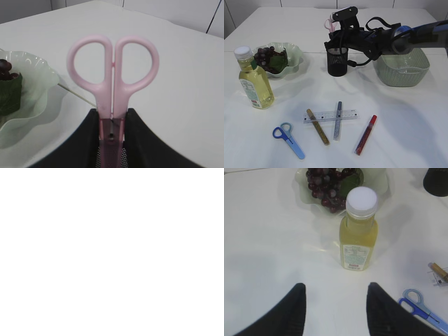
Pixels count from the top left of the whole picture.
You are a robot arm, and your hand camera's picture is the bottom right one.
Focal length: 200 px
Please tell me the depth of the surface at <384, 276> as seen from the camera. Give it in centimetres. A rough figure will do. 41
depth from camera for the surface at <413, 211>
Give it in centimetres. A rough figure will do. 47
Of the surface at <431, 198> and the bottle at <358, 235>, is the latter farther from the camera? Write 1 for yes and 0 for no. 0
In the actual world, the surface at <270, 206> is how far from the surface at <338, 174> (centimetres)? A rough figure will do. 19
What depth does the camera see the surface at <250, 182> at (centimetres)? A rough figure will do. 53
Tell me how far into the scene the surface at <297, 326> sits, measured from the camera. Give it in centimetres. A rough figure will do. 10
